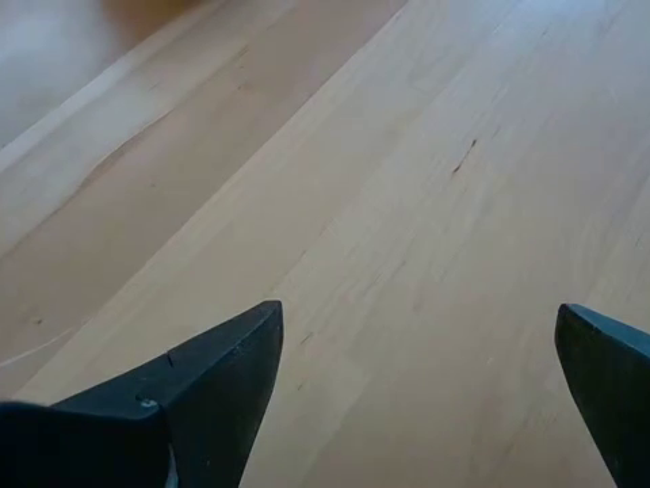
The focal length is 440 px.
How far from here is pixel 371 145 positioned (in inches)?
7.40

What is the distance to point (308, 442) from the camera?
0.14m

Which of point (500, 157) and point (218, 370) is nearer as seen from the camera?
point (218, 370)

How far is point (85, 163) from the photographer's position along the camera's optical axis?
0.20 metres

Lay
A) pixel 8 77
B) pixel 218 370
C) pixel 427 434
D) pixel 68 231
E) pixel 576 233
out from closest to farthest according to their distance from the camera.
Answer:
pixel 218 370 < pixel 427 434 < pixel 576 233 < pixel 68 231 < pixel 8 77

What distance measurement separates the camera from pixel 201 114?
204 mm

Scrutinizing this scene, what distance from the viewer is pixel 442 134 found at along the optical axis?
187 millimetres

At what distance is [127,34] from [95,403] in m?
0.22

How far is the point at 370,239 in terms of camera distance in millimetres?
169

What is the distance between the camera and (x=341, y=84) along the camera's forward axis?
205mm

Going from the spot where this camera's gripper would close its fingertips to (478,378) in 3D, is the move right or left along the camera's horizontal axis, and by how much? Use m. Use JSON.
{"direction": "right", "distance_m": 0.031}

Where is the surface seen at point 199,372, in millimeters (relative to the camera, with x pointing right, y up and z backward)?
(-21, -22, -76)

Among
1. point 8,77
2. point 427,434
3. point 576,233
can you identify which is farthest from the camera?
point 8,77

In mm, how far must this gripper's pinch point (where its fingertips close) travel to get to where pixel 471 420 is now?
54

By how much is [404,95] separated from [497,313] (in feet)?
0.35

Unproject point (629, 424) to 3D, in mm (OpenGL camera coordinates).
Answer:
(55, -33, -73)

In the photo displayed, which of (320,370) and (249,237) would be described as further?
(249,237)

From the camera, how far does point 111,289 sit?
170 millimetres

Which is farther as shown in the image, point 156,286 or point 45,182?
point 45,182

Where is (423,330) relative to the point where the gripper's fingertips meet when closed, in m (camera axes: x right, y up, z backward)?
(0.014, -0.010, -0.043)

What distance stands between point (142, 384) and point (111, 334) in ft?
0.35

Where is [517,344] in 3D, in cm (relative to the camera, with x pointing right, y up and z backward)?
(6.7, -3.5, -14.5)

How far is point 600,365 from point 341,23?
0.20 metres

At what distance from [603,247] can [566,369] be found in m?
0.09

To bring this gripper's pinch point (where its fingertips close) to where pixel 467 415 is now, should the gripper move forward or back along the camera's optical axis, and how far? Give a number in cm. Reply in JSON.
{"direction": "forward", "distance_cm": 3.0}

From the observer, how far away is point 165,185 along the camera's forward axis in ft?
0.62

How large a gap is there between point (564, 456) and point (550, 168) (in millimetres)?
110
